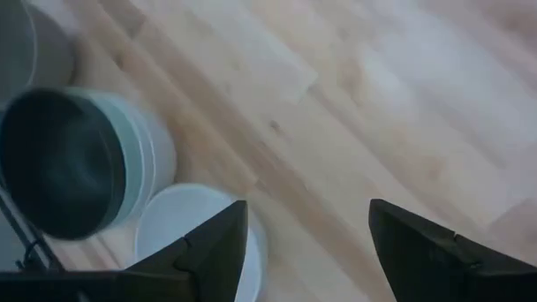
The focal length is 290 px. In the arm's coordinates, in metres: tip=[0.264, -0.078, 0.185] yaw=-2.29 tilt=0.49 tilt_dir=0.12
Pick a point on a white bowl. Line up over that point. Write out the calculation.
White bowl: at (186, 203)
Where the gripper would land: (362, 171)
Error right in the picture ≈ -0.179 m
Error up in the picture ≈ -0.037 m
Picture right, in the arm's axes = (cos(yaw), sin(yaw)) = (cos(-2.29), sin(-2.29)) = (-0.659, -0.752)
Picture up, in the arm's axes = (-sin(yaw), cos(yaw)) = (0.752, -0.659)
Move = error right × picture right + error up × picture up = -0.179 × (-0.659, -0.752) + (-0.037) × (0.752, -0.659) = (0.090, 0.159) m
Target = tip + move = (0.264, -0.078) + (0.090, 0.159) = (0.354, 0.081) m
Distance to move = √(0.090² + 0.159²) = 0.183 m
Lined up already (within 0.02 m)? 0.183 ≥ 0.02, so no
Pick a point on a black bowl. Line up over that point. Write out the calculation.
Black bowl: at (63, 172)
Where the gripper would land: (362, 171)
Error right in the picture ≈ -0.314 m
Error up in the picture ≈ -0.005 m
Picture right, in the arm's axes = (cos(yaw), sin(yaw)) = (cos(-2.29), sin(-2.29)) = (-0.659, -0.752)
Picture up, in the arm's axes = (-sin(yaw), cos(yaw)) = (0.752, -0.659)
Move = error right × picture right + error up × picture up = -0.314 × (-0.659, -0.752) + (-0.005) × (0.752, -0.659) = (0.203, 0.239) m
Target = tip + move = (0.264, -0.078) + (0.203, 0.239) = (0.467, 0.161) m
Distance to move = √(0.203² + 0.239²) = 0.314 m
Lined up already (within 0.02 m)? 0.314 ≥ 0.02, so no
